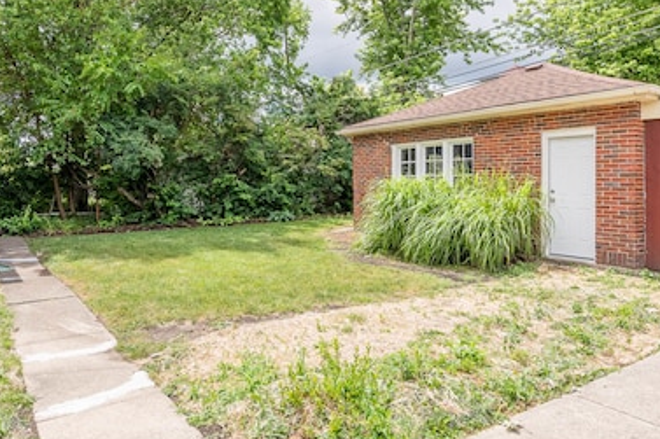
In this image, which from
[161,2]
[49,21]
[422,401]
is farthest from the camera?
[161,2]

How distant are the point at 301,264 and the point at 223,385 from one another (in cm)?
464

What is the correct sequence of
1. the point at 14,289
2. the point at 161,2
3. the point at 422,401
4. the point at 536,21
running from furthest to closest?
the point at 536,21, the point at 161,2, the point at 14,289, the point at 422,401

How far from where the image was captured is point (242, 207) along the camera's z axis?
15678mm

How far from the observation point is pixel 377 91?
2245 cm

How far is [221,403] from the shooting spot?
310 centimetres

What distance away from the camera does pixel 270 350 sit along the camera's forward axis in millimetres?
3982

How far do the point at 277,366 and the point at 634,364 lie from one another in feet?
8.84

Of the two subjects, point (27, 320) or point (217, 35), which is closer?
point (27, 320)

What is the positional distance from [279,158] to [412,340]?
13.0 m

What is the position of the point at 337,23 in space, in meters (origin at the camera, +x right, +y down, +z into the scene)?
(0.32, -10.08, 25.93)

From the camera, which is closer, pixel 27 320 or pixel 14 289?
pixel 27 320

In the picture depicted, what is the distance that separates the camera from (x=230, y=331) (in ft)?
14.9

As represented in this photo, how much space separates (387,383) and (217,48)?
14872mm

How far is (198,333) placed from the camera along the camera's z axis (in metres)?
4.54

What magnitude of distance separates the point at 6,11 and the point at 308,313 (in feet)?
36.5

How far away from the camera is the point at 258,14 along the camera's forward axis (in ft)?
57.0

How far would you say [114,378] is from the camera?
141 inches

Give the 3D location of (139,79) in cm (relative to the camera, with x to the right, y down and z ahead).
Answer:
(-491, -359, 1280)

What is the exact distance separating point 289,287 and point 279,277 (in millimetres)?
675

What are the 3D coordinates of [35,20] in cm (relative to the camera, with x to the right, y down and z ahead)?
(-705, -477, 1186)

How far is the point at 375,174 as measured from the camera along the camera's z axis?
481 inches
